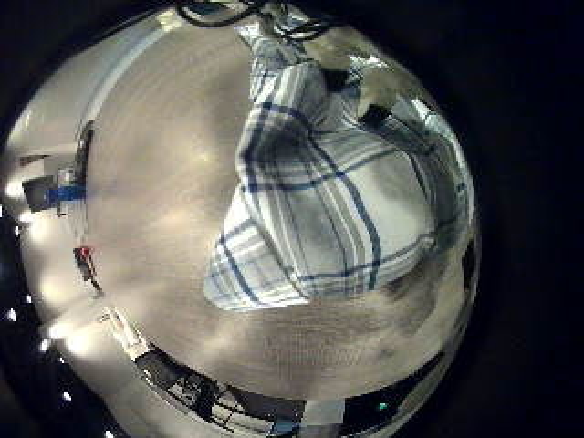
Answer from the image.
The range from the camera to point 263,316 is 11 cm.
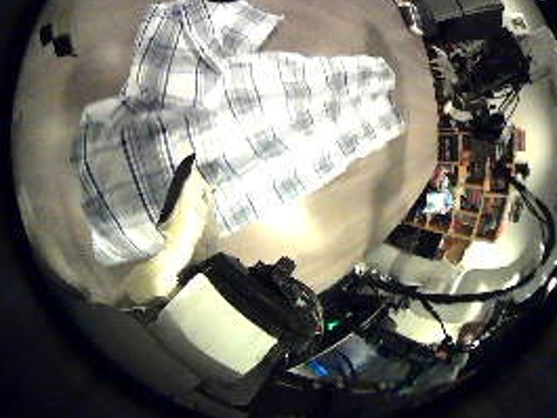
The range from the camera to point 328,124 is 20 cm.
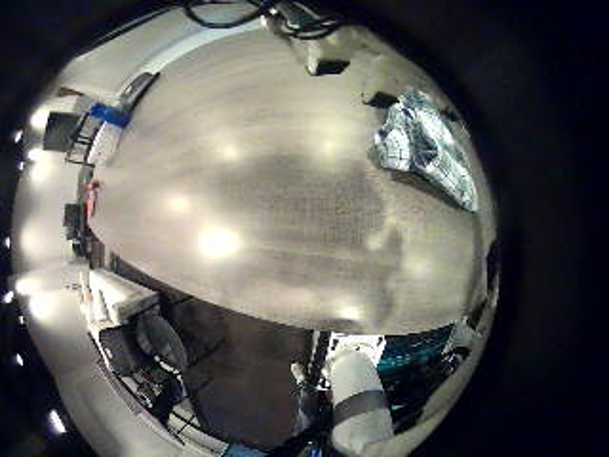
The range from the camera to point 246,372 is 111 cm.
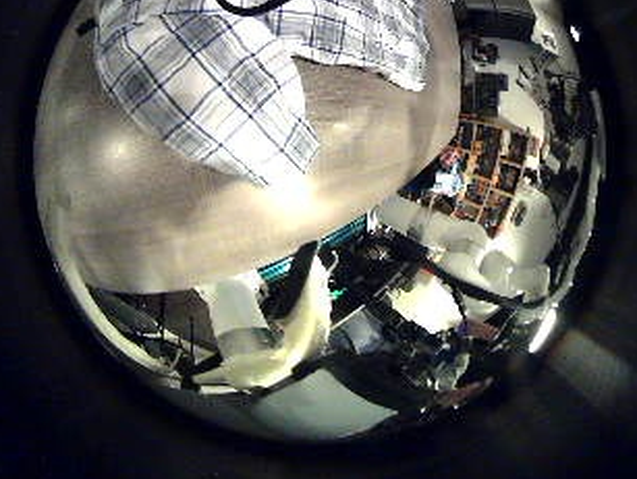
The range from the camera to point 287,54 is 5 cm.
